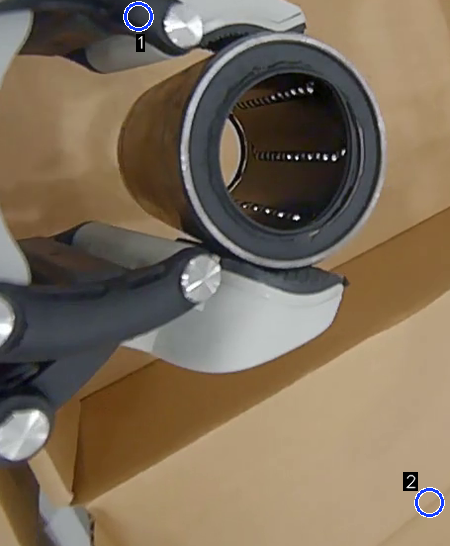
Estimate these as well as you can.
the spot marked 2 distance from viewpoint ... 13.4 inches
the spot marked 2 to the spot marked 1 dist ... 14.5 inches
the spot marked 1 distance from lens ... 3.0 inches
